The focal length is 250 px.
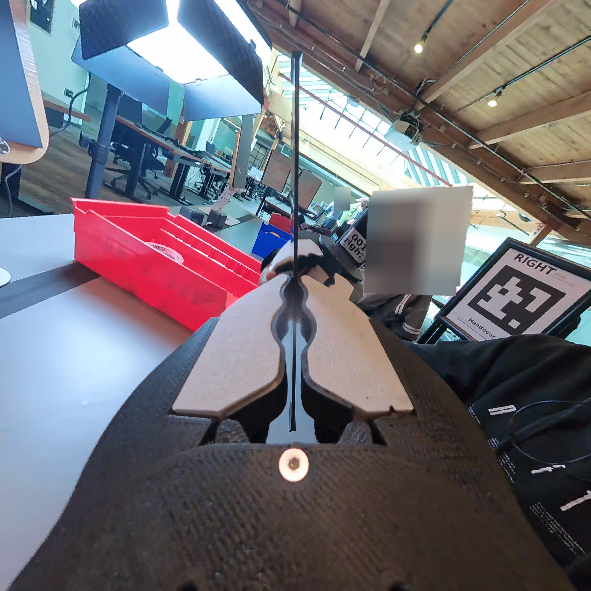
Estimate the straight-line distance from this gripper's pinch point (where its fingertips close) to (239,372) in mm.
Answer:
79

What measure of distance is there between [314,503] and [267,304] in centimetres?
6.9

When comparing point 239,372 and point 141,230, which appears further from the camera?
point 141,230

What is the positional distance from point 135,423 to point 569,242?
7.332 metres

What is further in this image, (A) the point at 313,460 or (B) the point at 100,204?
(B) the point at 100,204

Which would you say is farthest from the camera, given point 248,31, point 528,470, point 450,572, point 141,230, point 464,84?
point 464,84

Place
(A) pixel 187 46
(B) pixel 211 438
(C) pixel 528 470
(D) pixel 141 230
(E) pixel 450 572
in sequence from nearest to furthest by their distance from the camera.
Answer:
1. (E) pixel 450 572
2. (B) pixel 211 438
3. (C) pixel 528 470
4. (A) pixel 187 46
5. (D) pixel 141 230

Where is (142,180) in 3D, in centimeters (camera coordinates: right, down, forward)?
(-201.1, -151.7, 326.3)

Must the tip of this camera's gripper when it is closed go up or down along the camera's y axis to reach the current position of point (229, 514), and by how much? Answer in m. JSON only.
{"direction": "down", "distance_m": 0.047}

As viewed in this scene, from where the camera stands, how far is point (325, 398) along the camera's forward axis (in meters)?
0.068

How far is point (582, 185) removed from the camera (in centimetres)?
403.0

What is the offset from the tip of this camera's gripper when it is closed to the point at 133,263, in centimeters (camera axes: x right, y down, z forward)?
(-25.4, -4.1, 24.5)

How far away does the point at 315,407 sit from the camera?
0.072 m

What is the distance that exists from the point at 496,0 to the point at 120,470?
4248 millimetres

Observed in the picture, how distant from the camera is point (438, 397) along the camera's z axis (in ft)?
0.221

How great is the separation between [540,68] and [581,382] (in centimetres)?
437.2

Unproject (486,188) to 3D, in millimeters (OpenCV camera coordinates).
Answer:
(3553, -1981, 4604)

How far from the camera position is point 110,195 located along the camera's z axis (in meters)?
2.748

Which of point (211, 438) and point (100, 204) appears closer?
point (211, 438)

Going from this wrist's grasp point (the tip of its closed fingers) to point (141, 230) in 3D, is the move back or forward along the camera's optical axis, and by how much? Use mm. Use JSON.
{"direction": "forward", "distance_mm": 388}

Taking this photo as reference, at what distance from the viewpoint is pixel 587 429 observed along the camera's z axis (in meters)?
0.283

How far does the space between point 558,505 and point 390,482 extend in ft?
1.231

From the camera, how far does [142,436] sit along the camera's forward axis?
2.28 inches

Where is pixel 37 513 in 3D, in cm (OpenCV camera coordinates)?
(-18.1, 15.4, 17.5)

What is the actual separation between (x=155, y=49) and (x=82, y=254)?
410 millimetres

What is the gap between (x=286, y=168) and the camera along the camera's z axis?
2462 millimetres

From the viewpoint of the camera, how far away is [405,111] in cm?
421.7
